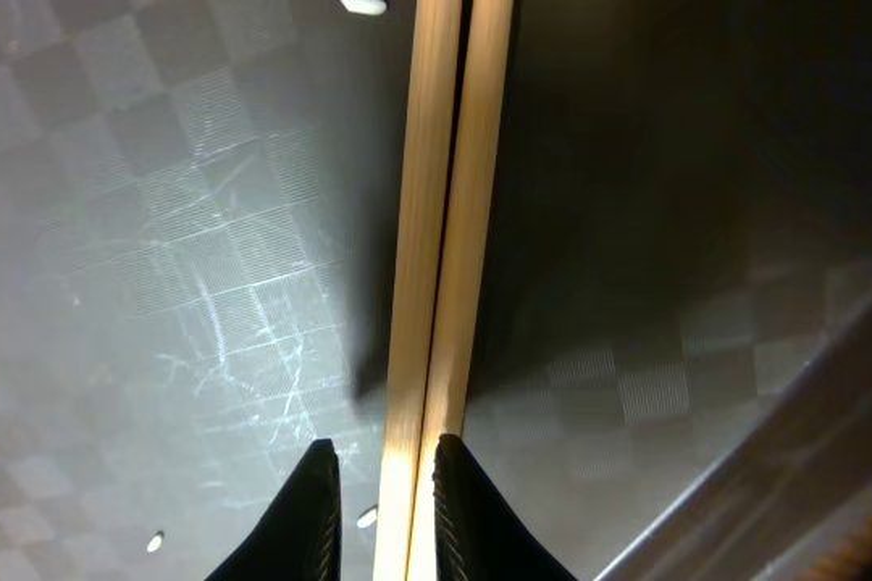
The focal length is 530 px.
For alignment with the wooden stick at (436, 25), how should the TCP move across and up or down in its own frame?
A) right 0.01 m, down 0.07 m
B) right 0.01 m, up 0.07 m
B) right 0.01 m, up 0.07 m
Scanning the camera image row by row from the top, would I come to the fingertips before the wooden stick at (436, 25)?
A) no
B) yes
A) no
